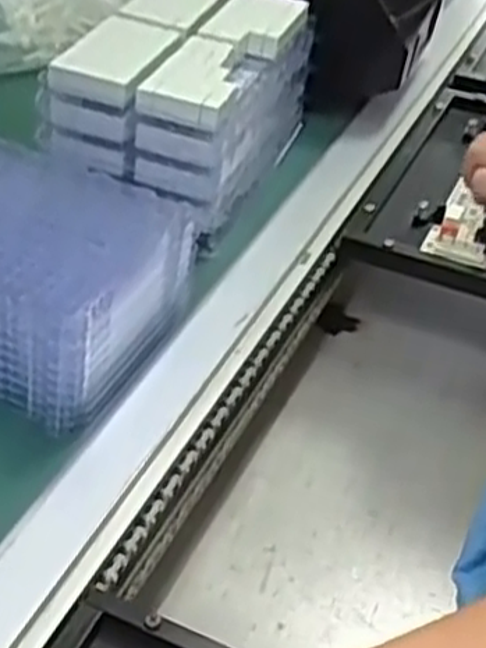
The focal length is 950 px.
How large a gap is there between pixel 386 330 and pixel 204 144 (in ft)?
0.78

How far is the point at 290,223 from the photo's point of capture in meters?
0.64

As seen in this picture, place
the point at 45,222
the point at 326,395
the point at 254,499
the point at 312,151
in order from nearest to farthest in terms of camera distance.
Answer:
the point at 45,222, the point at 254,499, the point at 326,395, the point at 312,151

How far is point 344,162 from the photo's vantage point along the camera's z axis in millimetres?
712

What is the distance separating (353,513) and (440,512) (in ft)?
0.19

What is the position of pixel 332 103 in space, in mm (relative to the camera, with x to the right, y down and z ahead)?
(68, -169, 763)

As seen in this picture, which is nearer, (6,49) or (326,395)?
(326,395)

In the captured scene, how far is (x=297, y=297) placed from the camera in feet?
1.95

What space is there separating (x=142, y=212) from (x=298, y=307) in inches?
4.86

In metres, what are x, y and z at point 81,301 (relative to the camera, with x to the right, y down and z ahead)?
(-0.077, -0.011, 0.452)

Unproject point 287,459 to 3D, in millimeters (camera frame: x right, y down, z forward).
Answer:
(29, 89, 627)

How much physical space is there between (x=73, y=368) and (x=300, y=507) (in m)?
0.21

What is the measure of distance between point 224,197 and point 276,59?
11.5cm

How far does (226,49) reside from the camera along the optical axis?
0.63 m

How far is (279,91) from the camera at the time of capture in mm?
673

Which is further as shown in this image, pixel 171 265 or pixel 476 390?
pixel 476 390

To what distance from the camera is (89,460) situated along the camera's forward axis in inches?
18.05

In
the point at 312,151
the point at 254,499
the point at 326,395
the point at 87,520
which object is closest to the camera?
the point at 87,520

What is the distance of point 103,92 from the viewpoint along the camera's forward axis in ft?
1.89

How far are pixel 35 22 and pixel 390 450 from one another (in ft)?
1.51

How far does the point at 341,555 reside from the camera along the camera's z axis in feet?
1.89

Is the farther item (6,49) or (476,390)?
(6,49)

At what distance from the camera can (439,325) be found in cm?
74.7
